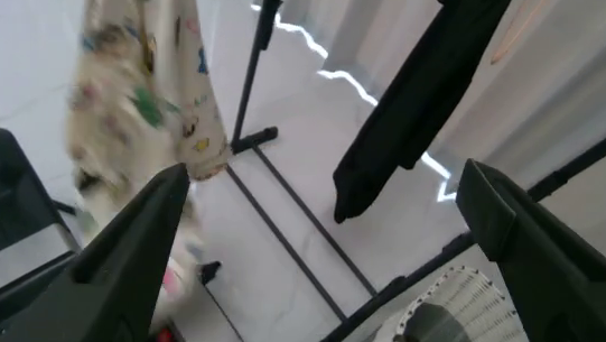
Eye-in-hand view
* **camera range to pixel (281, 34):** 183 centimetres
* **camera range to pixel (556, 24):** 111 centimetres
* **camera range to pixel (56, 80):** 129 centimetres
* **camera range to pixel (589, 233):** 127 centimetres
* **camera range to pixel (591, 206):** 124 centimetres
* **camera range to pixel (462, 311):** 84 centimetres
